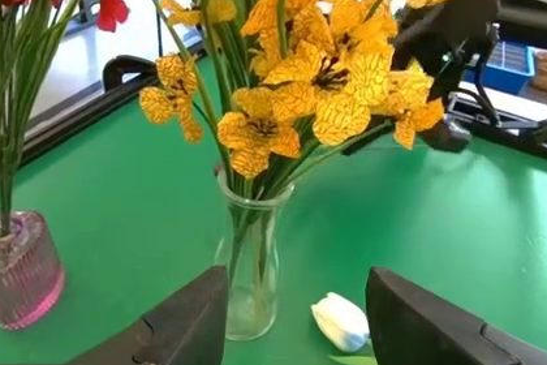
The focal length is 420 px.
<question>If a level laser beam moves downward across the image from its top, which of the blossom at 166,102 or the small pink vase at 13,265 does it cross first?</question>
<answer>the blossom</answer>
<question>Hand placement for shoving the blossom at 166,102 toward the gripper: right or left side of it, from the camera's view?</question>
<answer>left</answer>
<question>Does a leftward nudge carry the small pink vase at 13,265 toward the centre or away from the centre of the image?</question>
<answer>away from the centre</answer>
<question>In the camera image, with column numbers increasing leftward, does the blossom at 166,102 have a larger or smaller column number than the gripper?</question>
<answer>larger</answer>
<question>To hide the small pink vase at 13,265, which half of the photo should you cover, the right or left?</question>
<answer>left</answer>
